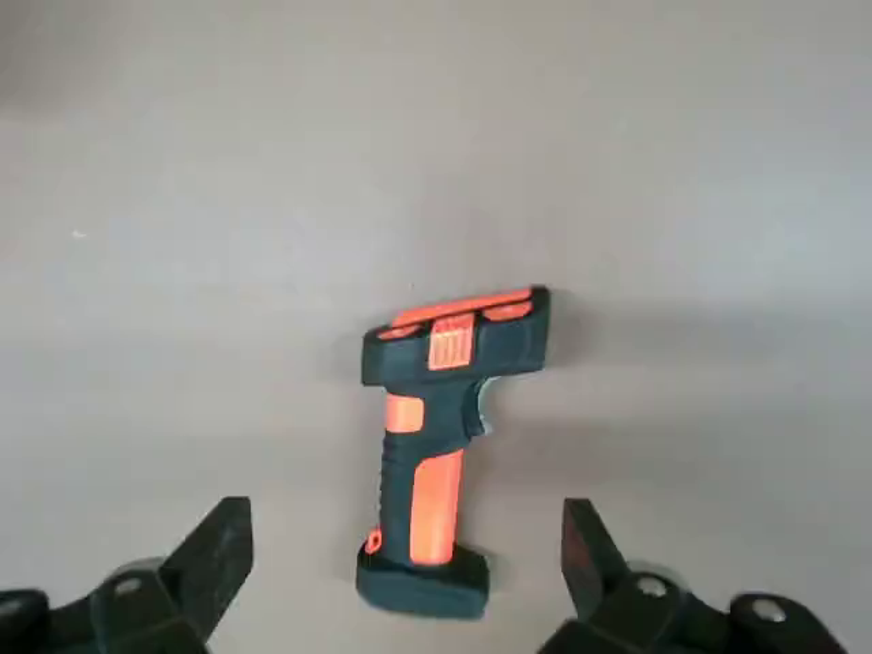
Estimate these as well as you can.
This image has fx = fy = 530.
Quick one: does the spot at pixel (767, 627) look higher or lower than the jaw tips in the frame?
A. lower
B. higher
A
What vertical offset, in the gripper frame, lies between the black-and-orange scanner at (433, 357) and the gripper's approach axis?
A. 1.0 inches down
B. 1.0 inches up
B
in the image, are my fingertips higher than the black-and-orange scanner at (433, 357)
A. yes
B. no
B
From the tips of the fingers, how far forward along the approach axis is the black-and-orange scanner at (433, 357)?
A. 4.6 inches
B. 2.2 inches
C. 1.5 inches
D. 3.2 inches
A
